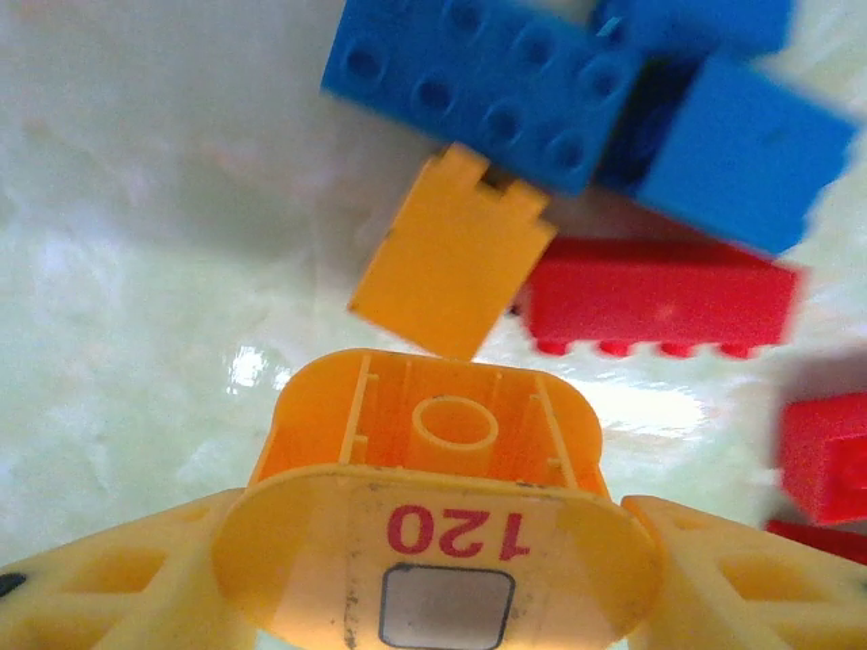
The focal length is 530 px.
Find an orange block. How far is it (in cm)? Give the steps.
Position in the image: (465, 243)
Edge pixels: (394, 221), (517, 291)
Apparent size = sqrt((517 - 394)**2 + (291 - 221)**2) = 142 px
Physical size ~ 3.1 cm
Distance from the camera = focal length * physical size / apparent size = 530 * 3.1 / 142 = 11.6 cm
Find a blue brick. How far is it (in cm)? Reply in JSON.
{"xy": [733, 156], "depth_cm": 11.2}
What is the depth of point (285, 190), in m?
0.141
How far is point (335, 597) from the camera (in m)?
0.074
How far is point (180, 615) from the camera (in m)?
0.065
